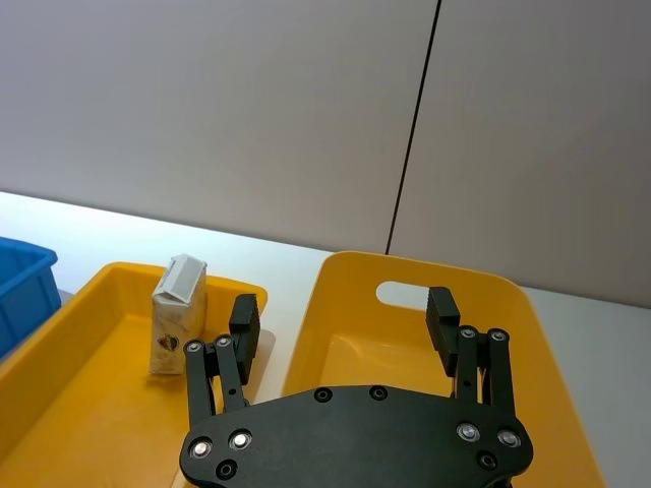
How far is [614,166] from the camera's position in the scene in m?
0.45

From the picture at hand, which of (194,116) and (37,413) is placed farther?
(194,116)

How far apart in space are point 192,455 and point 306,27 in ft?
1.45

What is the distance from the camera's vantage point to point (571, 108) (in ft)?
1.41

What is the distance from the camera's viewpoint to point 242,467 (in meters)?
0.10

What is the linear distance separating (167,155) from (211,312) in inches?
10.18

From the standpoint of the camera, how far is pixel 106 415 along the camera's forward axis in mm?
356

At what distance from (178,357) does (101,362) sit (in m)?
0.09

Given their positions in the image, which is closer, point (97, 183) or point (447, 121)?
point (447, 121)

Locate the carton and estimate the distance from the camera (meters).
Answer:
(175,316), 0.337 meters

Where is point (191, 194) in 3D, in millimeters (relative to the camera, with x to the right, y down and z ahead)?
(-202, -73, 598)

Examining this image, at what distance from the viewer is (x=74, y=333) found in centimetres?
37.9

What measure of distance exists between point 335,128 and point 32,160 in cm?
47.8

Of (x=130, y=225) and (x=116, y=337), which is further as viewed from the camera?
(x=130, y=225)

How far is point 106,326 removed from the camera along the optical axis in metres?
0.42

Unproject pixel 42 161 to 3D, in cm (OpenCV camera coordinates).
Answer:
(-43.7, -12.6, 60.7)

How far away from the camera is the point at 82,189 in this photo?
2.058 ft

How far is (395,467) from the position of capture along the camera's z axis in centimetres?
9.3
